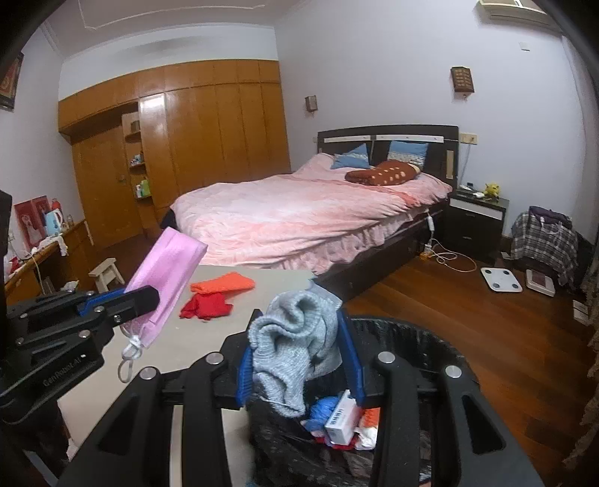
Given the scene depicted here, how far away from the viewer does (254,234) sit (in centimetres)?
91.7

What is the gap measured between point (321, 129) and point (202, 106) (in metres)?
1.78

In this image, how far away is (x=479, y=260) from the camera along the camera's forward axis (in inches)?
54.98

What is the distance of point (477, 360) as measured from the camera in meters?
0.71

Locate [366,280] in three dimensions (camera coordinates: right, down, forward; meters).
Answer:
(0.375, 0.136, 1.259)

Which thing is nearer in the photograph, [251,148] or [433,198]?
[433,198]

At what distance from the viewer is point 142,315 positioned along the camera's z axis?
0.429 feet

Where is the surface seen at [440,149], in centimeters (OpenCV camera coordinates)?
(125.4, -95.3, 161.9)

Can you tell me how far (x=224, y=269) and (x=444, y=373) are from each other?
0.67 meters

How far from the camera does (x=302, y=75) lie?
2706 millimetres

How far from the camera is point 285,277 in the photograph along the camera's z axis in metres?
0.60

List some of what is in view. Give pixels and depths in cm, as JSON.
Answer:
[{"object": "black bin", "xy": [411, 337], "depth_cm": 37.3}, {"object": "small white box", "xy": [340, 418], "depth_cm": 30.9}, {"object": "bunched grey sock", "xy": [295, 348], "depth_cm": 8.8}]

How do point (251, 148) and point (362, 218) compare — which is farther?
point (251, 148)

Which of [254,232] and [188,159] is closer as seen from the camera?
[254,232]

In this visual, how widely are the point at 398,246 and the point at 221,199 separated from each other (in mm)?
1234

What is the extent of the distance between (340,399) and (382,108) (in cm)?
259.8

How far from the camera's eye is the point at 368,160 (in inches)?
88.99

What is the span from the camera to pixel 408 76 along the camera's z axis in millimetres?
1556
